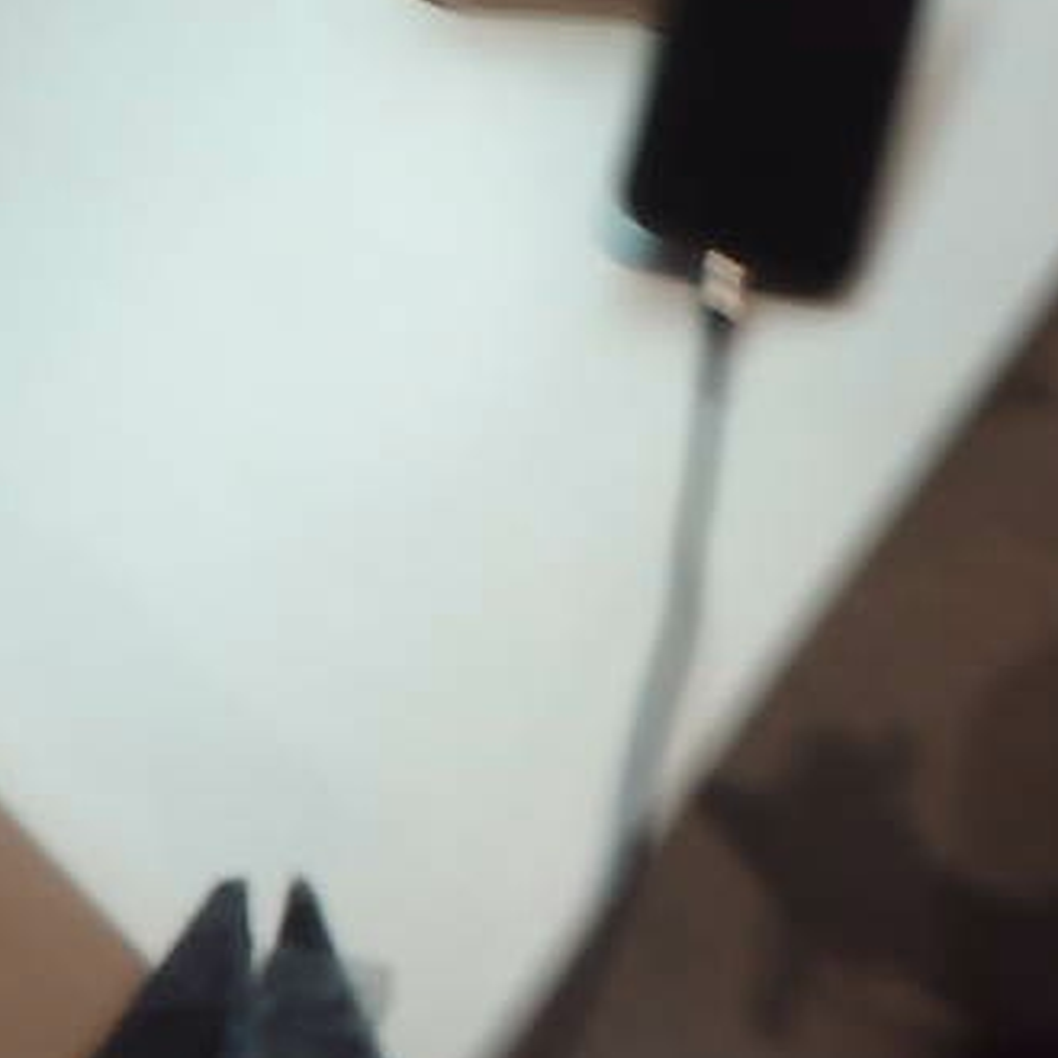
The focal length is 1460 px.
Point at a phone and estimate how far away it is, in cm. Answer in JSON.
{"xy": [789, 11], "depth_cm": 46.5}
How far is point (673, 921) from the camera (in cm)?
100.3
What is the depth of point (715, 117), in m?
0.454
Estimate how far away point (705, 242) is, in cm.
44.8
